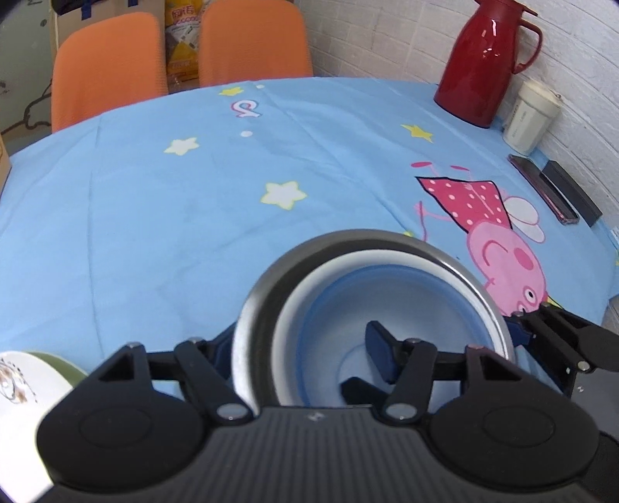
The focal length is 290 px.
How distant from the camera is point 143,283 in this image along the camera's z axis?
0.545 feet

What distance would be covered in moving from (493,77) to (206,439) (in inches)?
24.35

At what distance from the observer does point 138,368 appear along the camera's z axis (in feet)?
0.240

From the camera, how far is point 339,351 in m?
0.149

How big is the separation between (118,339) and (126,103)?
0.748 m

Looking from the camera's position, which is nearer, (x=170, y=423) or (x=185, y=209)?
(x=170, y=423)

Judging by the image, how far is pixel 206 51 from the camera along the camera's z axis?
62.4 cm

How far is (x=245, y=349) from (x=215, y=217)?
13.7 centimetres

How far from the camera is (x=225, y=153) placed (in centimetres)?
26.5

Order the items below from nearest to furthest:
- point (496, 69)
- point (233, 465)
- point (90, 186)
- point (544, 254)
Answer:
point (233, 465) → point (90, 186) → point (544, 254) → point (496, 69)

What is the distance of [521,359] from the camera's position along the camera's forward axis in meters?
0.171

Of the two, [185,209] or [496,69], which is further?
[496,69]

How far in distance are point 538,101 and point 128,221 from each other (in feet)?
2.029

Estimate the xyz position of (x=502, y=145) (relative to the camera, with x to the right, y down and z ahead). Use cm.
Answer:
(34.8, -21.5, 43.9)

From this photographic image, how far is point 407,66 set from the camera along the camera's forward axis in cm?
65.2

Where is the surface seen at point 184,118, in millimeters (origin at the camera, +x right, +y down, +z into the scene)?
(-170, -175, 303)

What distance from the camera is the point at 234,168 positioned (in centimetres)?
25.2

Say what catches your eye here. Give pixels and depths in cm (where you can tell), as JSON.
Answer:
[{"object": "white cup", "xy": [530, 116], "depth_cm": 37.7}, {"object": "red thermos jug", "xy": [484, 62], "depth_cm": 37.8}, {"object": "steel bowl", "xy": [387, 240], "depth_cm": 15.0}, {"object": "white patterned dish", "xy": [23, 387]}, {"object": "phone", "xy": [542, 190], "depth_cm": 34.6}, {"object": "blue cartoon tablecloth", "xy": [194, 194], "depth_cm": 22.4}]
